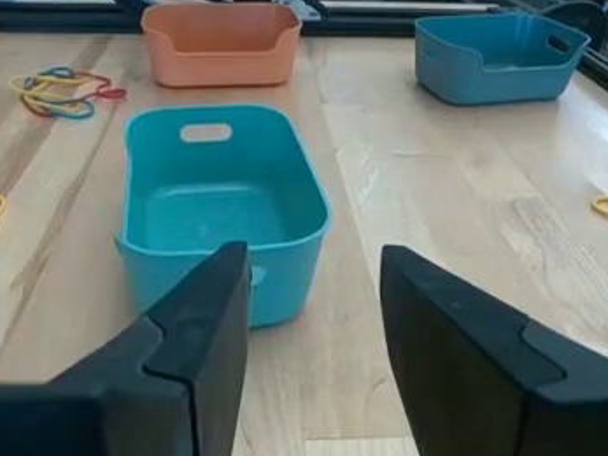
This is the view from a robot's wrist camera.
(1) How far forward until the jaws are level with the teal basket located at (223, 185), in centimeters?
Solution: Approx. 27 centimeters.
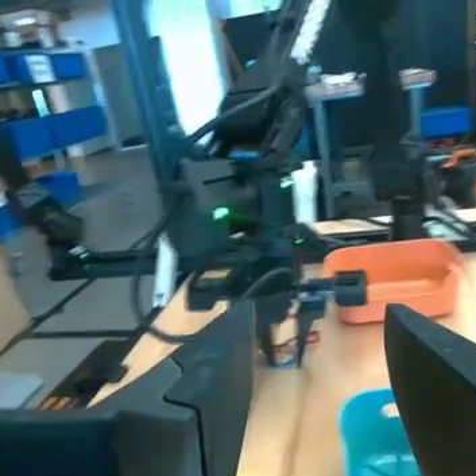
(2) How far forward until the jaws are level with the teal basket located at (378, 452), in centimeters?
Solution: Approx. 16 centimeters.
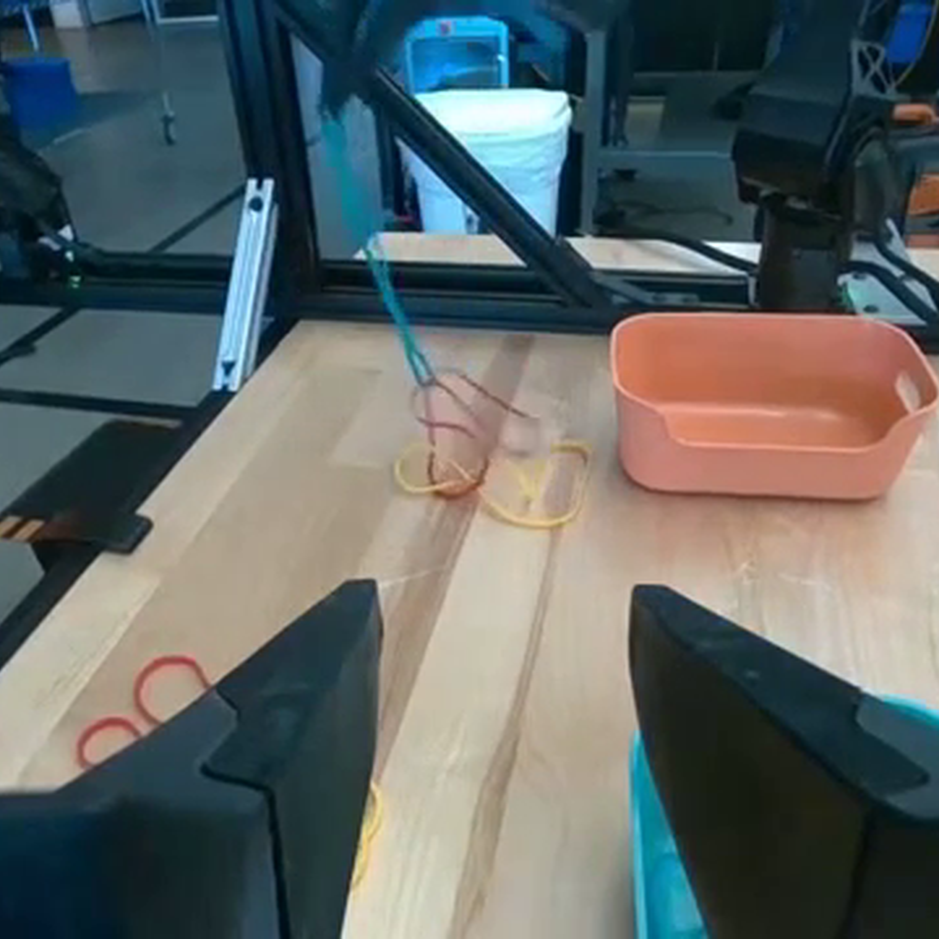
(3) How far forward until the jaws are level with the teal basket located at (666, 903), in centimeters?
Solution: Approx. 10 centimeters.
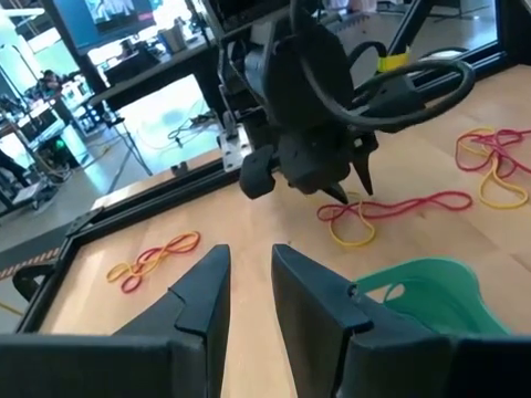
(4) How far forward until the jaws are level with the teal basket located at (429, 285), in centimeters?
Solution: Approx. 10 centimeters.
